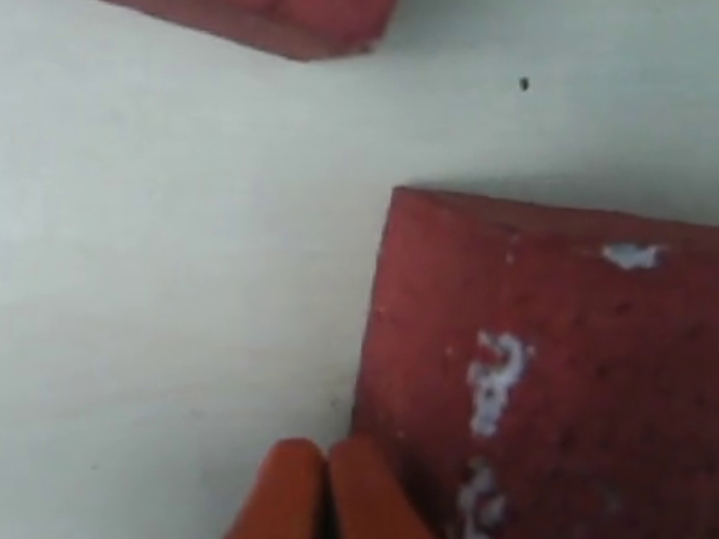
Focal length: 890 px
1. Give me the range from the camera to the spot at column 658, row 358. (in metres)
0.105 m.
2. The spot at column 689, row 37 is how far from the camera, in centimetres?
15.2 cm.
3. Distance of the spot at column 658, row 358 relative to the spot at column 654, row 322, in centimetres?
0.4 cm.
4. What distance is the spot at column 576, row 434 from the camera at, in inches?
4.1 in.
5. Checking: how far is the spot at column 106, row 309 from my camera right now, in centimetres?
13.9 cm.
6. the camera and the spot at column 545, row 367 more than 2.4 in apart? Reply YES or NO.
YES.
